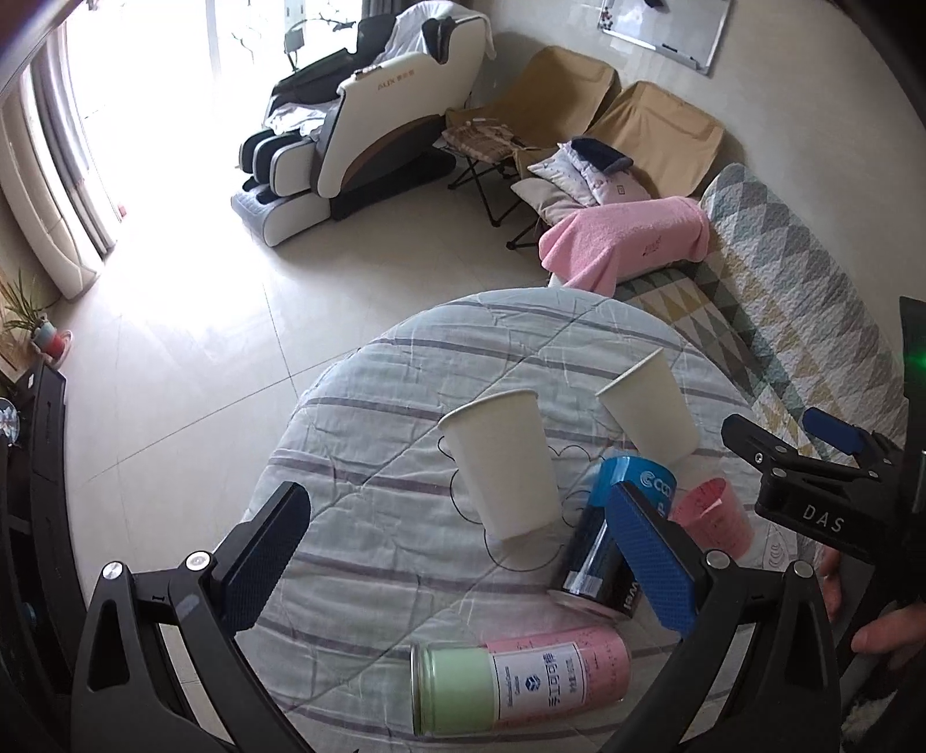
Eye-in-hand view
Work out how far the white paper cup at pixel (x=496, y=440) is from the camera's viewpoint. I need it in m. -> 0.218
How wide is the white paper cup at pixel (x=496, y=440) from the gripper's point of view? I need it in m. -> 0.059
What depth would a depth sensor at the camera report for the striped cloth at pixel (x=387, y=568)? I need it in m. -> 0.221
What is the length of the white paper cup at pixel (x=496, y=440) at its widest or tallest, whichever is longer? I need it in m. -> 0.087
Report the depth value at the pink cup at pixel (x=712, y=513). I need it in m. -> 0.201
